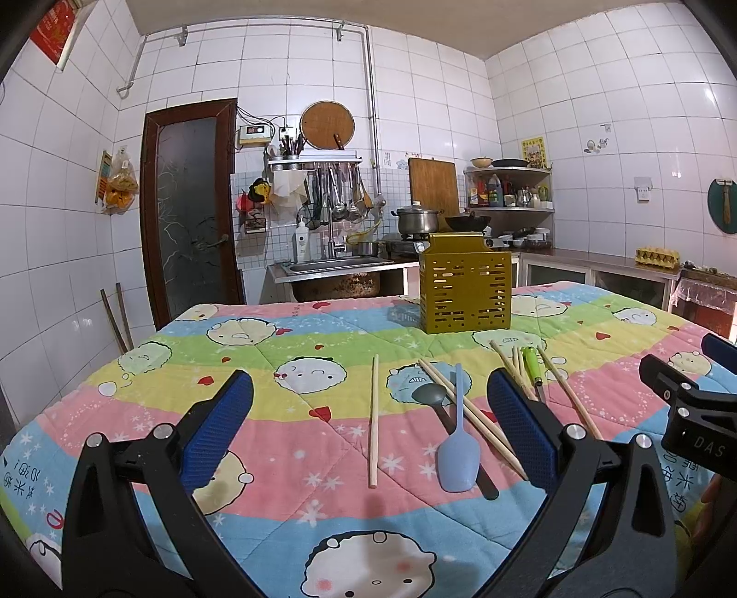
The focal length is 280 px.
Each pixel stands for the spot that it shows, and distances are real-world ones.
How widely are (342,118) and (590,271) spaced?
179.3cm

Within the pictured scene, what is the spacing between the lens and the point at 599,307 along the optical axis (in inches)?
17.44

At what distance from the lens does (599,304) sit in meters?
0.456

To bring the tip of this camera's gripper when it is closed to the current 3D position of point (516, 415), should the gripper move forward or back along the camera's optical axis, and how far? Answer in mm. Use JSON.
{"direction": "back", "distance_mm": 52}

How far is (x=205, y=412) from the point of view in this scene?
0.242 ft

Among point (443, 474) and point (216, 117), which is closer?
point (443, 474)

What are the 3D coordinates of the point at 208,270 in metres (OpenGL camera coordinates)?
(-0.985, 0.139, -1.554)

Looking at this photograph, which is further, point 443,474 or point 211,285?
point 211,285

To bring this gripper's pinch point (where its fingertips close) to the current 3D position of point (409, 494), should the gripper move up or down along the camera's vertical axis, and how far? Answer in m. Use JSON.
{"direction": "down", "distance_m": 0.103}

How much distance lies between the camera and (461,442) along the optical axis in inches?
7.50

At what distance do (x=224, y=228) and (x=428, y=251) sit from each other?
145.3 centimetres

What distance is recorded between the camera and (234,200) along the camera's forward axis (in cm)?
151.7

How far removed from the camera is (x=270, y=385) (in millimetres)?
314

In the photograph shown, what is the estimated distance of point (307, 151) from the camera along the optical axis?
159.0 cm

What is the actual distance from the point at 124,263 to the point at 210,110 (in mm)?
1111

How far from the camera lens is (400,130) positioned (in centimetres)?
183.7

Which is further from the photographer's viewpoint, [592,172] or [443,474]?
[592,172]

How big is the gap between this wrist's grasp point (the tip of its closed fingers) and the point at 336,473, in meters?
0.116

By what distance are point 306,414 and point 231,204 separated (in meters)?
1.608

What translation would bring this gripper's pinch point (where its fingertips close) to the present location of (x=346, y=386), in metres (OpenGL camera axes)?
(-0.025, -0.071, -0.179)

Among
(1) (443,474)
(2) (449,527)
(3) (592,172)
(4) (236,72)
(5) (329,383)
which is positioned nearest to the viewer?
(2) (449,527)

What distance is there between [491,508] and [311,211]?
170.7 centimetres

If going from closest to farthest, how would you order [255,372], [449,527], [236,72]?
[449,527] < [255,372] < [236,72]

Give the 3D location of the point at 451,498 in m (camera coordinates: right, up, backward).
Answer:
(0.055, -0.138, -0.148)

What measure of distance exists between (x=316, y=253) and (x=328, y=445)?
1.614 meters

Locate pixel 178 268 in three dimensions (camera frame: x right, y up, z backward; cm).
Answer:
(-117.2, 15.1, -147.2)

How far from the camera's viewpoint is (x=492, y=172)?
1996mm
